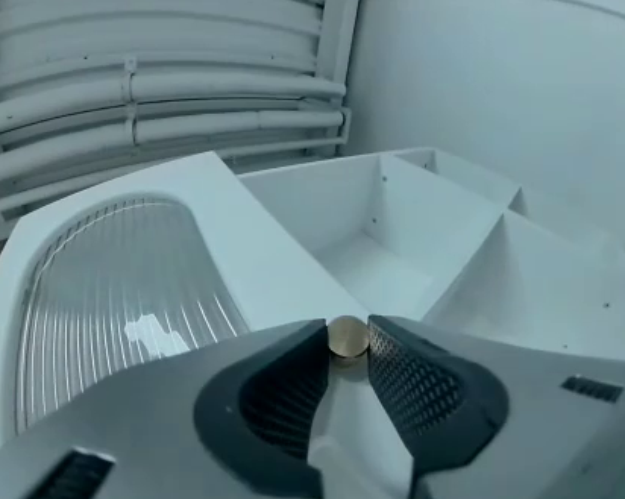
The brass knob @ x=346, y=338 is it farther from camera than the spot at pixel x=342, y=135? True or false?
false
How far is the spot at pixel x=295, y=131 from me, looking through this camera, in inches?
Depth: 40.5 inches.
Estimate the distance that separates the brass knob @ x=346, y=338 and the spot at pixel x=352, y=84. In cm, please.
About 145.8 centimeters.
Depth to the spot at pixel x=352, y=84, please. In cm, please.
That's 112.5 centimeters.
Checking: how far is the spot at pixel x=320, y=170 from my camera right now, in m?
Roughly 0.442 meters from the viewpoint.
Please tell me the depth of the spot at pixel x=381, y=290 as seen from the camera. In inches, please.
The spot at pixel x=381, y=290 sits about 20.3 inches away.
